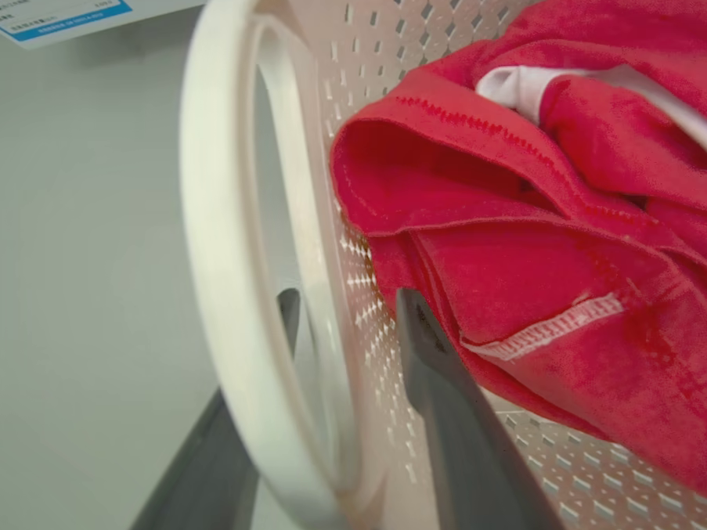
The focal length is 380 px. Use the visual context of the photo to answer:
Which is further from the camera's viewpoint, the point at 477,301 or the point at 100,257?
the point at 100,257

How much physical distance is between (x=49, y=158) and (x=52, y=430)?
16.9 cm

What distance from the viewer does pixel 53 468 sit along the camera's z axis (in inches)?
8.57

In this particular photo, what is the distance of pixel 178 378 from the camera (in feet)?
0.73

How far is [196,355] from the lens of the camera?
223 millimetres

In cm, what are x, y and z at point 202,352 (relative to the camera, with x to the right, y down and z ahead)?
(-8.9, 5.2, 22.2)

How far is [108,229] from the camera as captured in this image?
231 mm

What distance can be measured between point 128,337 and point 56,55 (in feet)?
0.61

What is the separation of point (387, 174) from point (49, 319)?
0.748ft

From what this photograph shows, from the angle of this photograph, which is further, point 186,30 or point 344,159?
point 186,30

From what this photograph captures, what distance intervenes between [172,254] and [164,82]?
0.10 metres

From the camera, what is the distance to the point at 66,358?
0.734 feet

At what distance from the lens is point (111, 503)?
217mm

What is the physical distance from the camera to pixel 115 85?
0.23 metres

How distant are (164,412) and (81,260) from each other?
0.350 feet

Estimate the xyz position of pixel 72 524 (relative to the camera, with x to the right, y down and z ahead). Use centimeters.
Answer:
(-17.4, 16.0, 21.6)

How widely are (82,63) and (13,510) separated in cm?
28.5

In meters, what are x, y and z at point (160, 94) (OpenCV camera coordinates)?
(-0.117, -0.104, 0.234)

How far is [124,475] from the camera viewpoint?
21.7cm

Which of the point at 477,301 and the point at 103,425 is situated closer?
the point at 477,301

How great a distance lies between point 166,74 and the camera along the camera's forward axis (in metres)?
0.23
